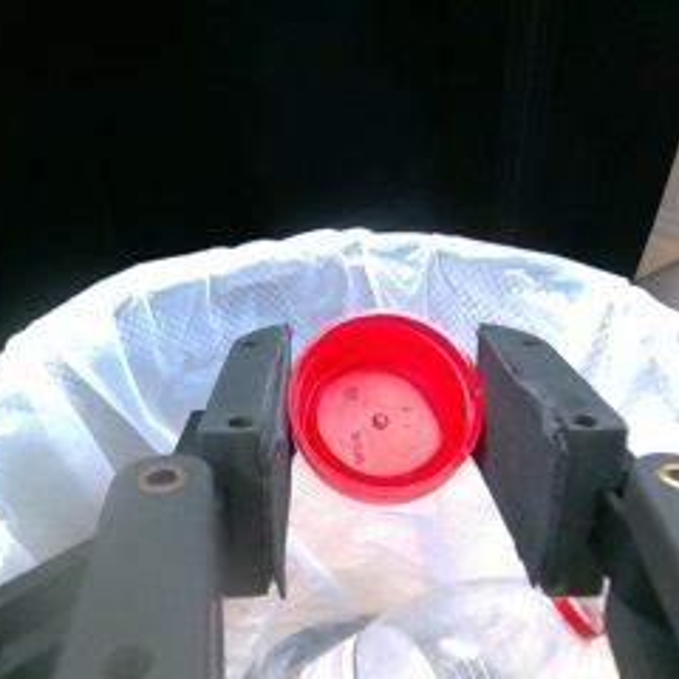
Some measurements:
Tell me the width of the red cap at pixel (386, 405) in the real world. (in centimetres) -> Approx. 3.2cm.
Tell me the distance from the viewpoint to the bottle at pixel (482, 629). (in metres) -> Approx. 0.255m.
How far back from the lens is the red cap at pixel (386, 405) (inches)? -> Approx. 4.4in.
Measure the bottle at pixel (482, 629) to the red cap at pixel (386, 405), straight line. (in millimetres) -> Approx. 188mm.
